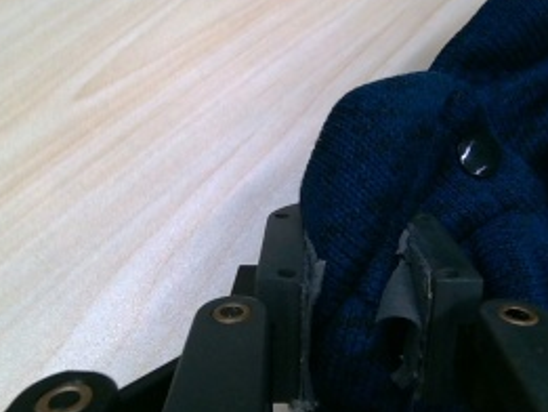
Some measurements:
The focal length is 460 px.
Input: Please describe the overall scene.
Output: A dark two-fingered gripper reaches in from the bottom of the view, with a fold of navy blue knitted fabric between its fingers. A shiny, dark, round button is visible on the fabric. The rest of the view is mostly a light surface with a wood-grain pattern.
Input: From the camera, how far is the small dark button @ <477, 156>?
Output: ~9.6 cm
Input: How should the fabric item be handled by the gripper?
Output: The gripper should hold a fold of the fabric firmly but gently, and move slowly so that the material does not snag or slip.
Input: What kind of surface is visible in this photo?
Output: The surface is pale and smooth, with a light wood-grain pattern.
